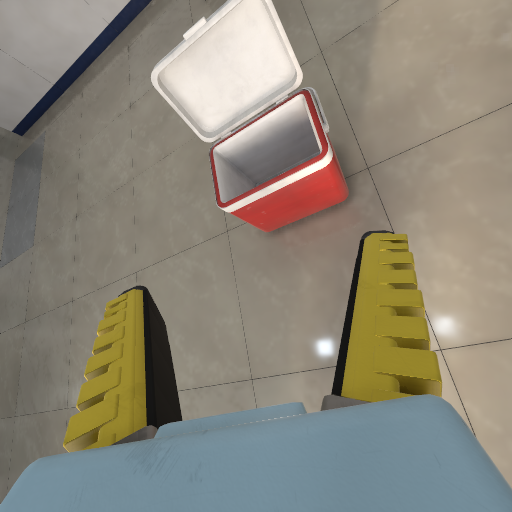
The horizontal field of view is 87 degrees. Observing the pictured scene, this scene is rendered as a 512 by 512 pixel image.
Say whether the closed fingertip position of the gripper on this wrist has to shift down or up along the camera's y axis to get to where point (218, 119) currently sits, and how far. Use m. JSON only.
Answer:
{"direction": "up", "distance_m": 0.463}

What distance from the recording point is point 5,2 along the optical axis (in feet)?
6.15

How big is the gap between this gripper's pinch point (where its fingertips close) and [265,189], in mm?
666

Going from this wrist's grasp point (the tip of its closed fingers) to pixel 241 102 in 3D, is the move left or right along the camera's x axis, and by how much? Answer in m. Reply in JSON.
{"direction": "left", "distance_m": 0.045}

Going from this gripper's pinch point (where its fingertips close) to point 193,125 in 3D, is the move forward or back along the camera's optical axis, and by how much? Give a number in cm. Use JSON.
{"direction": "forward", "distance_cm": 72.6}

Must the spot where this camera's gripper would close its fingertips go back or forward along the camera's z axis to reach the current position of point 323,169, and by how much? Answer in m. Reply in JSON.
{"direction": "forward", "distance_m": 0.598}

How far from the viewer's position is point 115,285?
58.85 inches

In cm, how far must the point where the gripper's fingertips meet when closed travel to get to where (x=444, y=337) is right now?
80.0

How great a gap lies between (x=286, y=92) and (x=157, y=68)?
36.1 centimetres

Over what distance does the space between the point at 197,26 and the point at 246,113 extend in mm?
251

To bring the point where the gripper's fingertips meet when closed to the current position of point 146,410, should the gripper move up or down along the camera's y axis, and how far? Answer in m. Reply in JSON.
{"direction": "down", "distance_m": 0.027}

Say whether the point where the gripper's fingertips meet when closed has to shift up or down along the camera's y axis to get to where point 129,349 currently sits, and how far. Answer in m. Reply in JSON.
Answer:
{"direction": "down", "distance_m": 0.018}

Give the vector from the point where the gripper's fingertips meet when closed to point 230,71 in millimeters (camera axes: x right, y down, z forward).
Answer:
(-73, -542, 632)

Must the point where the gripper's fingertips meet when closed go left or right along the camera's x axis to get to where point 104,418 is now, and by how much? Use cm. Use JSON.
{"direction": "left", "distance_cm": 3.8}

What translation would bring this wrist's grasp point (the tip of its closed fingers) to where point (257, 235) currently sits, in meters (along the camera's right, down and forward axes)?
(0.006, -0.097, 0.955)

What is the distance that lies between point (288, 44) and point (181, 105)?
0.36 meters

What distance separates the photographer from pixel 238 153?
944 millimetres

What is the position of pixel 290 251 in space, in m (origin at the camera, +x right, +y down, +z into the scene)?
(0.129, -0.017, 1.006)

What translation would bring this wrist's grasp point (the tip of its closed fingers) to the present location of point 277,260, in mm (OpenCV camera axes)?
(82, 3, 885)

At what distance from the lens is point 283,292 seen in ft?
3.23
